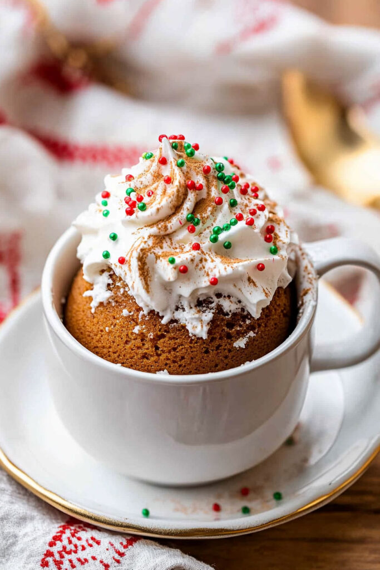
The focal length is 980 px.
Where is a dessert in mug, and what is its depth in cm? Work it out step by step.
Location: (182, 266)
Edges: (122, 365), (240, 168)
Apparent size = sqrt((240 - 122)^2 + (365 - 168)^2) = 230 px
True size: about 7.4 cm
Distance = focal length * true size / apparent size = 980 * 7.4 / 230 = 31.5 cm
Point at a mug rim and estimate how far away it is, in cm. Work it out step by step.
Location: (164, 377)
Edges: (43, 313), (294, 347)
Apparent size = sqrt((294 - 43)^2 + (347 - 313)^2) = 253 px
True size: about 8.0 cm
Distance = focal length * true size / apparent size = 980 * 8.0 / 253 = 31.0 cm
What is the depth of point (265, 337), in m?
0.319
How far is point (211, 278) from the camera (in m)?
0.304
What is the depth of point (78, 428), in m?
0.328
